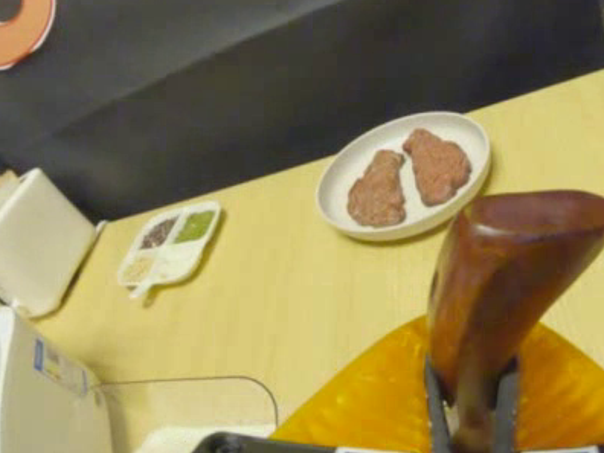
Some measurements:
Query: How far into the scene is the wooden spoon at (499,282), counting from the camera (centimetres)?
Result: 8.0
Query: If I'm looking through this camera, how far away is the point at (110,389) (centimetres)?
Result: 51.2
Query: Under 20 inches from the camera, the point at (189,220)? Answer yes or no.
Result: No.
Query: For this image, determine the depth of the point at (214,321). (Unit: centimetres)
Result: 51.9
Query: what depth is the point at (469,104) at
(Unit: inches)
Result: 26.4
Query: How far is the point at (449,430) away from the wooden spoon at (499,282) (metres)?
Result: 0.040
